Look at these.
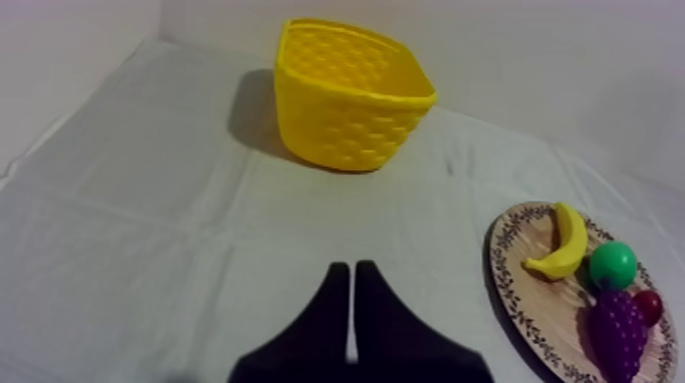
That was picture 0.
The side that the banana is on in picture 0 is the right.
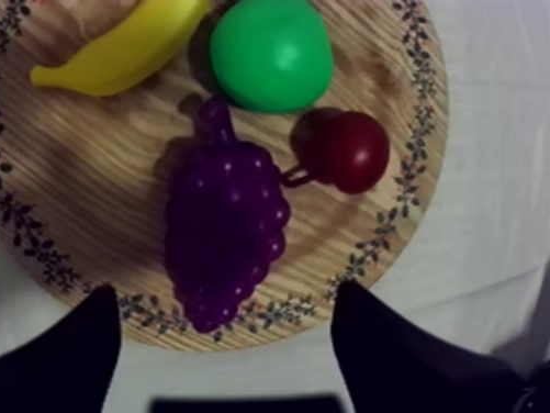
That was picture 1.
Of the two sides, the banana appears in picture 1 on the left.
